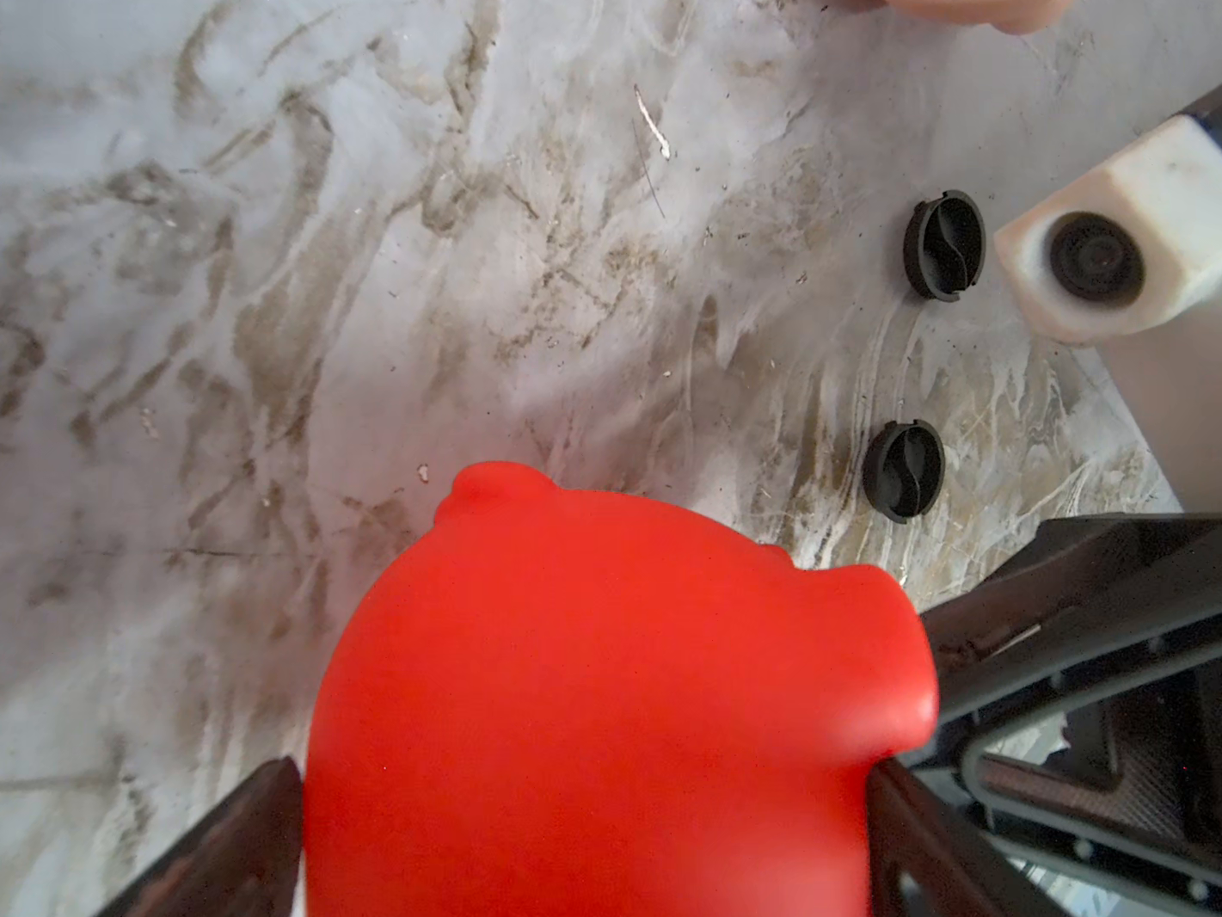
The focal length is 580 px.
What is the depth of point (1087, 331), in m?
0.126
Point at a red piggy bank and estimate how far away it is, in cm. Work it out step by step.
Location: (613, 707)
Edges: (316, 708), (936, 708)
Size in pixels = 936 - 316 = 620 px
Actual size: about 9.0 cm
Depth = focal length * actual size / size in pixels = 580 * 9.0 / 620 = 8.4 cm
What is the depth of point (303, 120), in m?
0.130
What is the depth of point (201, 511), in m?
0.131
